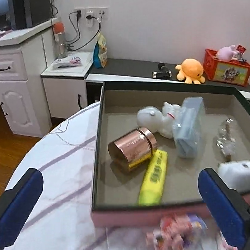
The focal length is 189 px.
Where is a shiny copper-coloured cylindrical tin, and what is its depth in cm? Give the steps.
Pixel: (132, 148)
Edge pixels: (113, 161), (154, 137)
Span in the image = sqrt((154 - 113)^2 + (161 - 137)^2) = 48 px
Physical span ≈ 6.4 cm
Depth = focal length * physical span / span in the image = 189 * 6.4 / 48 = 25.2 cm
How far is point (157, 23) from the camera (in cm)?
117.7
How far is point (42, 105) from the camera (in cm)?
117.9
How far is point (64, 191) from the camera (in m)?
0.220
